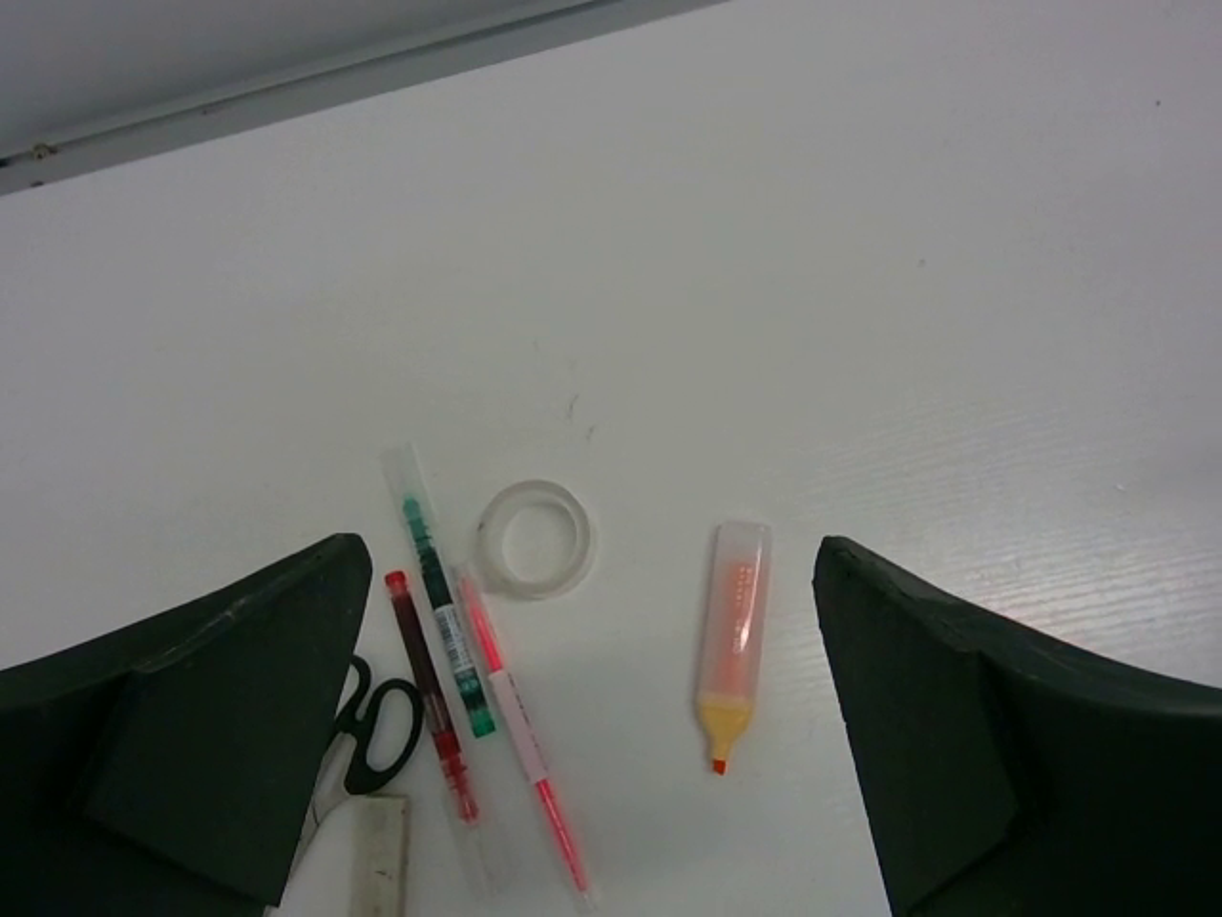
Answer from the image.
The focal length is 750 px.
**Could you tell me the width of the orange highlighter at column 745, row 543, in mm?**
roughly 24 mm

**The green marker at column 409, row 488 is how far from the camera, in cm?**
Approximately 35.5 cm.

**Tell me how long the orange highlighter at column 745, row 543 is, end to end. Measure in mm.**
close to 102 mm

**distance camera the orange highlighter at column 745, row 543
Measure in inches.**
The depth is 12.6 in.

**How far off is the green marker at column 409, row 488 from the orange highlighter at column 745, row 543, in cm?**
approx 15.9 cm

